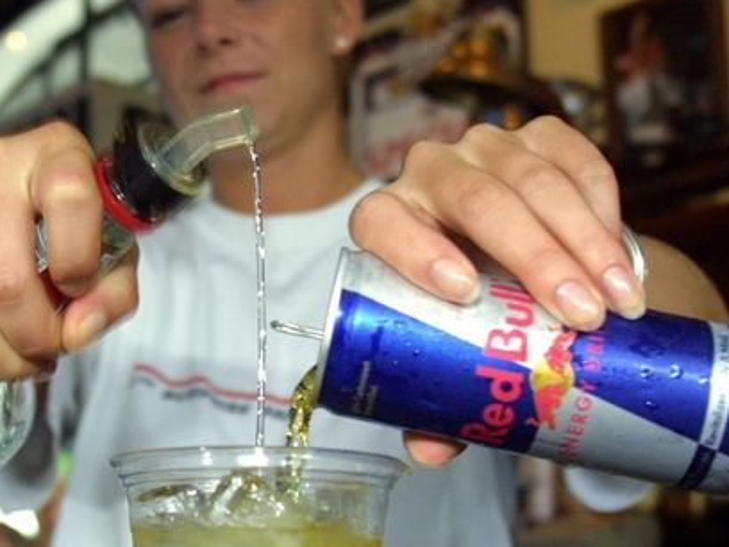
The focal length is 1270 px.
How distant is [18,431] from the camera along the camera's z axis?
90cm

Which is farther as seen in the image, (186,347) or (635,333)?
(186,347)

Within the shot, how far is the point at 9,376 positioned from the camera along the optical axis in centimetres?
76

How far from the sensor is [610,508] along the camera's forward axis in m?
1.15

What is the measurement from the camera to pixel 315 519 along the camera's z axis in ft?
2.14

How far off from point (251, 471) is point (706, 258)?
188 centimetres

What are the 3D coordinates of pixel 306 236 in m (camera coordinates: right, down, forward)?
(-0.06, -0.04, 1.38)

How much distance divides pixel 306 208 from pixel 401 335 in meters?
0.81

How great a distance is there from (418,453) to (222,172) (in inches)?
30.4

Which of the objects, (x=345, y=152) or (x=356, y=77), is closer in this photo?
(x=345, y=152)

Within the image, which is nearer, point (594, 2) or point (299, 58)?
point (299, 58)

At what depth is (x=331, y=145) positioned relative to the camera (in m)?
1.50

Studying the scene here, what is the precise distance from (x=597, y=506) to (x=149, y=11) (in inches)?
30.1

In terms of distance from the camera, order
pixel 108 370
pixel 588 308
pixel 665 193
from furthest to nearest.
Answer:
pixel 665 193 → pixel 108 370 → pixel 588 308

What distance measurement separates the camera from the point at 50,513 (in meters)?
2.24

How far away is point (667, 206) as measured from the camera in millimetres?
2085

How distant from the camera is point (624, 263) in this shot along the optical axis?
69cm

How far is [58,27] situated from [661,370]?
4272 millimetres

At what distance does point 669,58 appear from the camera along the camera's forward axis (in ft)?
7.87

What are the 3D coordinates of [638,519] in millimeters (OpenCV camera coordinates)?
(453, 407, 2170)

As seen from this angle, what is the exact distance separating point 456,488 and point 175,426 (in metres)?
0.29

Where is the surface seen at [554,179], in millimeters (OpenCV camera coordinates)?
(106, -52, 718)

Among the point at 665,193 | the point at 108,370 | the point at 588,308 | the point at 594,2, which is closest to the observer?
the point at 588,308
